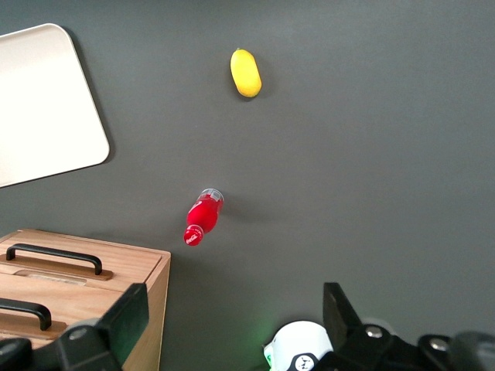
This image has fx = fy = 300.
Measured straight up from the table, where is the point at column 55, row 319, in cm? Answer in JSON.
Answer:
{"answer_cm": 25.6}
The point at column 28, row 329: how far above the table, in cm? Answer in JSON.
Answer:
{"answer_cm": 28.0}
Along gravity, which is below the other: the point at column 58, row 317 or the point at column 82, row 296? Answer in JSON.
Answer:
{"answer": "point at column 82, row 296"}
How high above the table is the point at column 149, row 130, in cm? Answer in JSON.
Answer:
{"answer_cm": 0.0}
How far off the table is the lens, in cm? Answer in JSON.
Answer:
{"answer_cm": 60.3}
